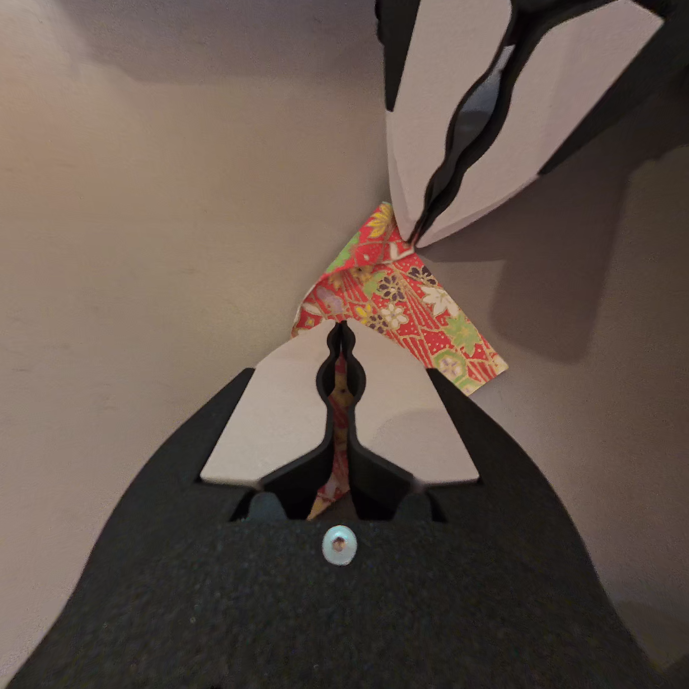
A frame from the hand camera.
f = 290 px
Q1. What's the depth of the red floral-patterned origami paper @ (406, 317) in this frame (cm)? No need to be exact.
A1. 15 centimeters

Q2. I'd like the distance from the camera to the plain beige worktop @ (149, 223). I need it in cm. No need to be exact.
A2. 15 centimeters

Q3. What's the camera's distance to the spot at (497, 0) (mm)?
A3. 80 millimeters

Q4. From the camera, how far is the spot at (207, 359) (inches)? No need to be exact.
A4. 6 inches

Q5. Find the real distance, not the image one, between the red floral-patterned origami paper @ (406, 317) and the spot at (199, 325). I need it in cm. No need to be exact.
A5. 10 centimeters

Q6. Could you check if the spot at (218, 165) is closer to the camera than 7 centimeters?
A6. No

